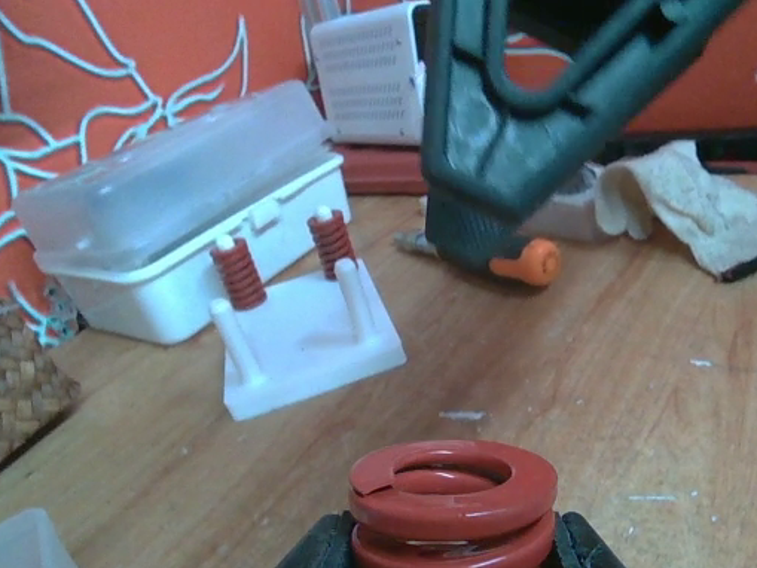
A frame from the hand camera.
From the camera's viewpoint, the farther of the large red spring seen at 454,534 and the small red spring seen at 232,256 is the small red spring.
To fit around the small red spring seen at 232,256, the fingers should spread 2.8 cm.
Physically, the small red spring seen at 232,256 is about 5.4 cm in length.
The 3D distance between the small red spring seen at 232,256 and the large red spring seen at 454,534 comes to 42.4 cm.
